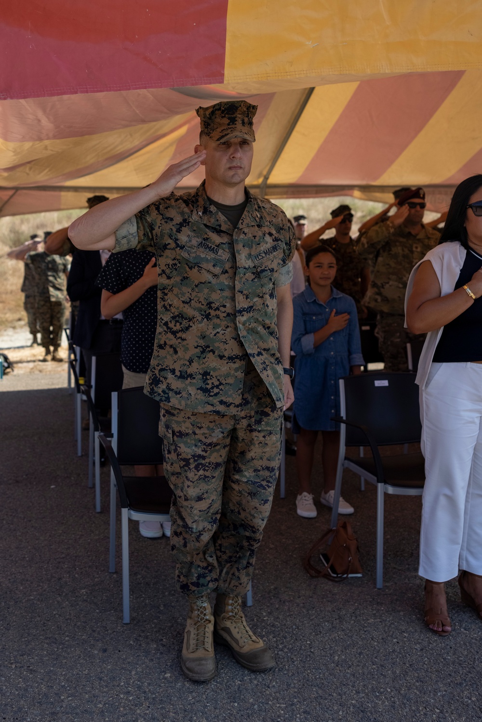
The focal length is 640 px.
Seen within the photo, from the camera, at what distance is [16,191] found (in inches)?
213

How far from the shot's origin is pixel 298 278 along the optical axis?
18.4 feet

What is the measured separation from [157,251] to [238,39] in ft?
2.56

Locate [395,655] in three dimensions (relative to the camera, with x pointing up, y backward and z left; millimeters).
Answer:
(-1157, -2531, -609)

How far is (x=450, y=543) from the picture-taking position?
271 cm

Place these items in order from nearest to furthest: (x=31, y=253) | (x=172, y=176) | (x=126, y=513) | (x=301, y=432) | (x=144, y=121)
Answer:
(x=172, y=176)
(x=126, y=513)
(x=144, y=121)
(x=301, y=432)
(x=31, y=253)

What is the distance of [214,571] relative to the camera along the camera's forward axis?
2473 mm

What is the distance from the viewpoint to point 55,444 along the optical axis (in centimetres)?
582

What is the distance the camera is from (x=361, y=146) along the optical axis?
6012 millimetres

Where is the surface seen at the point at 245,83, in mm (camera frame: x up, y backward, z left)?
(1011, -2346, -17)

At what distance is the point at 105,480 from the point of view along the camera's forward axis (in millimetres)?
4730

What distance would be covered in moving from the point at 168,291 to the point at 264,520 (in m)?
0.93

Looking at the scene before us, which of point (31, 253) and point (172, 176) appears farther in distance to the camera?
point (31, 253)

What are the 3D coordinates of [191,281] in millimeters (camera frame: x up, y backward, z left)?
(275, -2227, 171)

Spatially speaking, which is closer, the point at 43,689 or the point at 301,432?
the point at 43,689

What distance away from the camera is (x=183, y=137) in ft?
17.0

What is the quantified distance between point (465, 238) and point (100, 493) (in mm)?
2991

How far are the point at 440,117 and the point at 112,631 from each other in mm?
4698

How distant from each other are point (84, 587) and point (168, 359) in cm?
146

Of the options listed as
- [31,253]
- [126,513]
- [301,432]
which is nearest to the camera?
[126,513]

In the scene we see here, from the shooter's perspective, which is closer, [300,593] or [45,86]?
[45,86]

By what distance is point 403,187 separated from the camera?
6906mm

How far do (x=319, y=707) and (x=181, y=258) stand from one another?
1617mm
